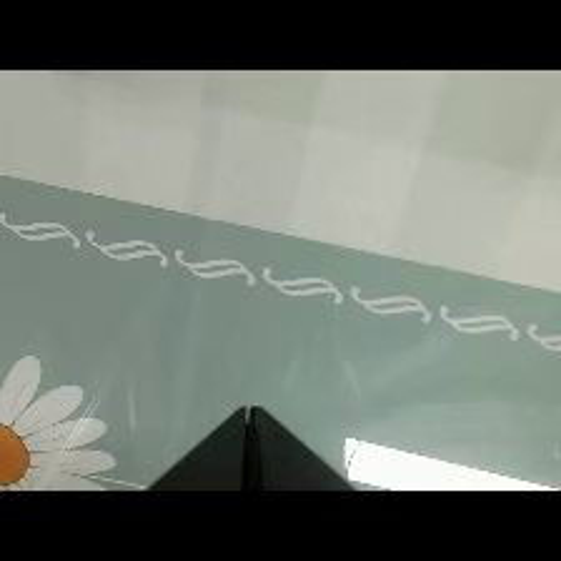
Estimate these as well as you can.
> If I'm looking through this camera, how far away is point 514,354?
25.4 cm
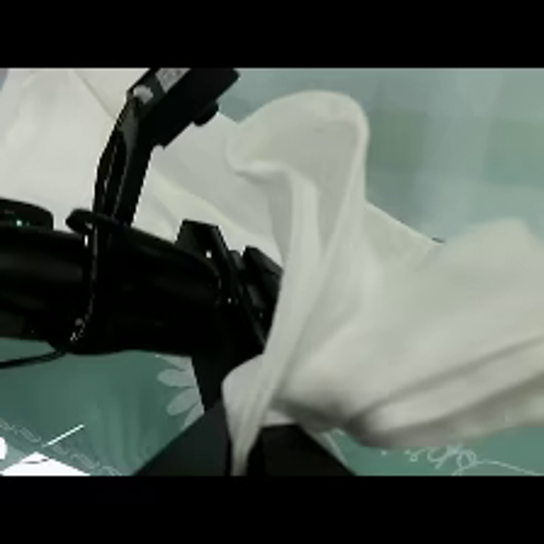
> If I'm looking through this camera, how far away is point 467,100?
36.9 cm
